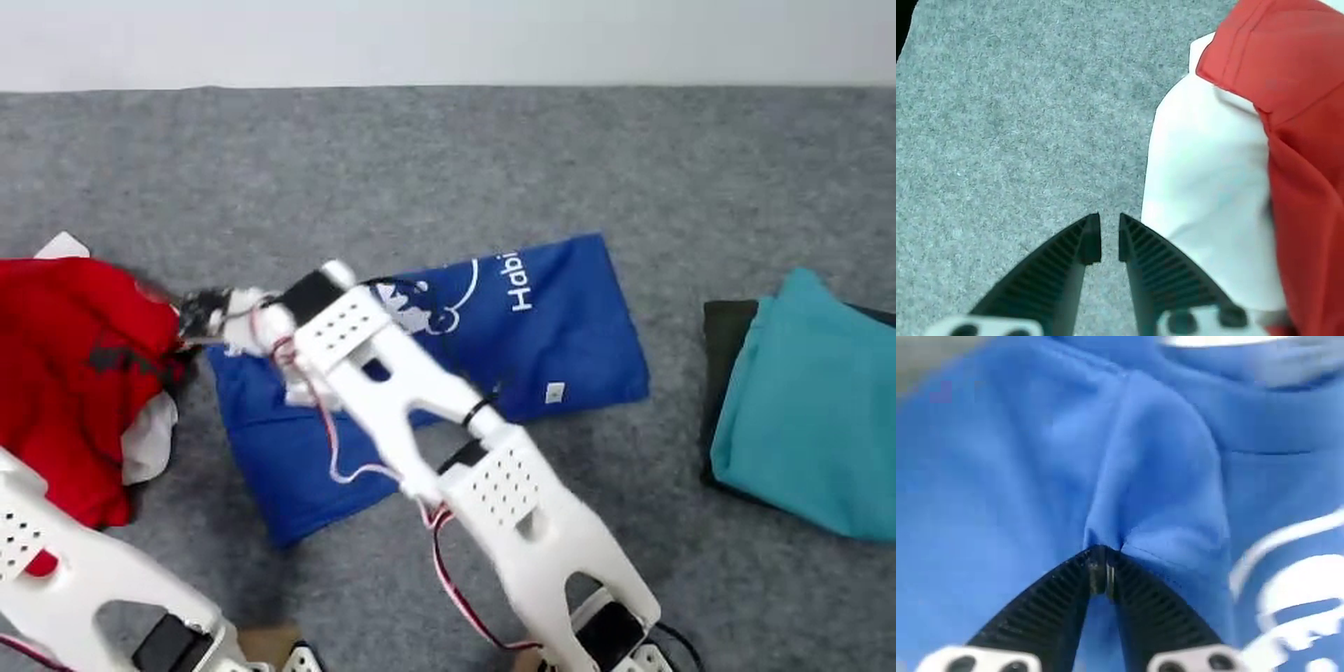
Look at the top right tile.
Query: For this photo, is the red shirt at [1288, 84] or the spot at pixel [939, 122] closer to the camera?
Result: Looks like the red shirt at [1288, 84].
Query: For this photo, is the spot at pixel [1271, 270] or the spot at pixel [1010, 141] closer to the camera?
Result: Looks like the spot at pixel [1271, 270].
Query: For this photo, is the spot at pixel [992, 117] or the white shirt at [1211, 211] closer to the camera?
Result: Looks like the white shirt at [1211, 211].
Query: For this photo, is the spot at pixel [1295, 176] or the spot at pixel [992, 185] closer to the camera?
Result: Looks like the spot at pixel [1295, 176].
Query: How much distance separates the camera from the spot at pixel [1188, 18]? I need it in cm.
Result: Roughly 21.0 cm from the viewpoint.
